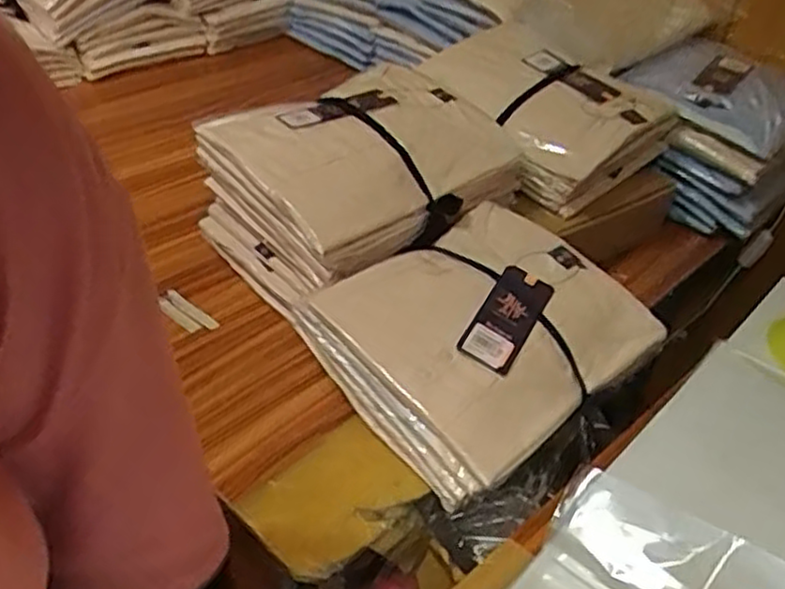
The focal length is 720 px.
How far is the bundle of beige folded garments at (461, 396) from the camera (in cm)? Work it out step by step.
Edges: (364, 421), (573, 247)
Physical span ≈ 24.1 cm
Apparent span = √((573 − 364)² + (421 − 247)²) = 272 px
Distance from the camera = focal length × physical span / apparent span = 720 × 24.1 / 272 = 63.8 cm
